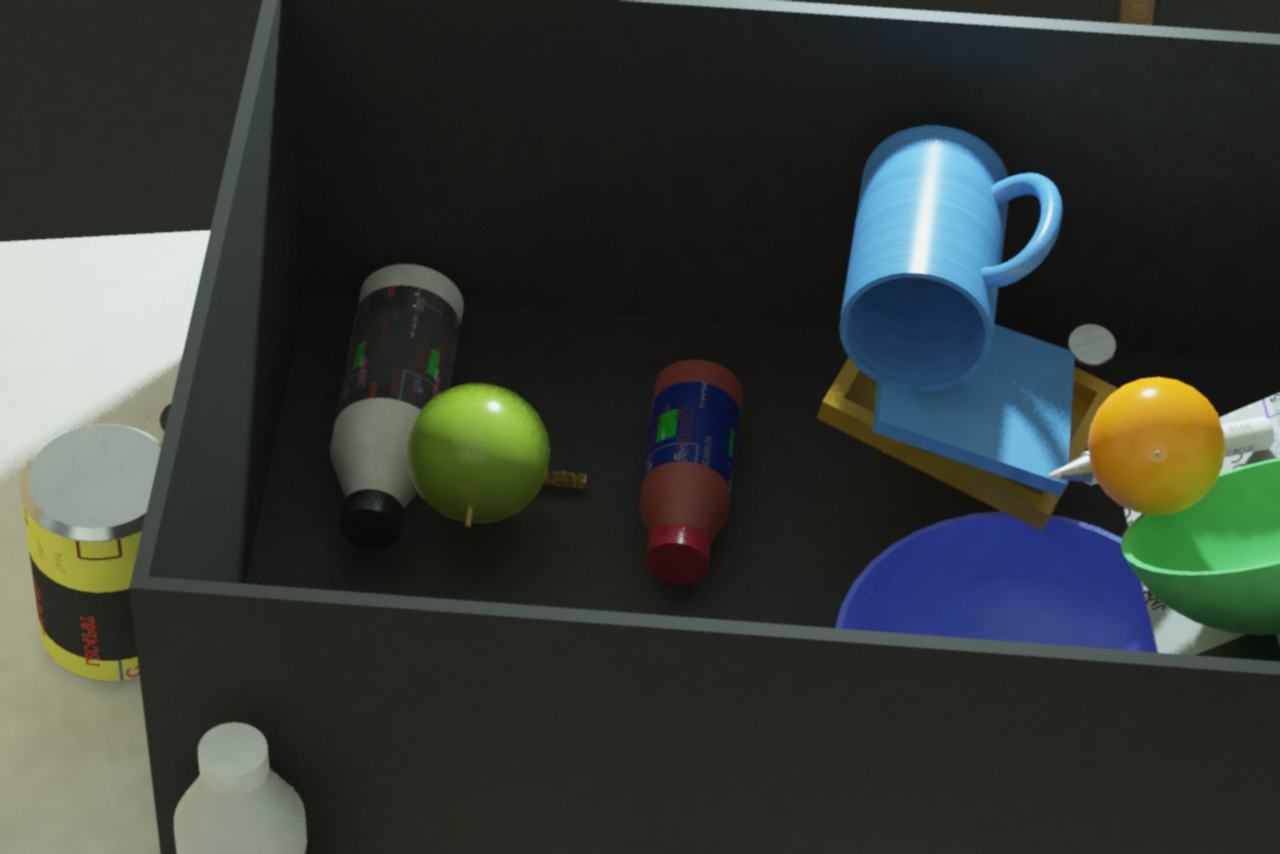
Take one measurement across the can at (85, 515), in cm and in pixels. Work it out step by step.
Real size ≈ 12.3 cm
Endpoints: (71, 672), (94, 425)
Size in the image = √((94 - 71)² + (672 - 425)²) = 248 px
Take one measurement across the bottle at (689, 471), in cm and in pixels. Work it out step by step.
Real size ≈ 4.3 cm
Endpoints: (644, 466), (732, 477)
Size in the image = √((732 - 644)² + (477 - 466)²) = 89 px
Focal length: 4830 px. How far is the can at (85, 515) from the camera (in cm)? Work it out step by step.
Depth = focal length · real size / size in the image = 4830 · 12.3 / 248 = 239.6 cm
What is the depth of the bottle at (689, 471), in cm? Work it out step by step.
Depth = focal length · real size / size in the image = 4830 · 4.3 / 89 = 233.4 cm
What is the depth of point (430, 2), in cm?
233.4
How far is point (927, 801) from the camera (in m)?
2.118
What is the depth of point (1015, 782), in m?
2.102
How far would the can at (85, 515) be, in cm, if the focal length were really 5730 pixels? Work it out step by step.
Depth = focal length · real size / size in the image = 5730 · 12.3 / 248 = 284.2 cm
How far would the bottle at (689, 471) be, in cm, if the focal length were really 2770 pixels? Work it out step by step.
Depth = focal length · real size / size in the image = 2770 · 4.3 / 89 = 133.8 cm
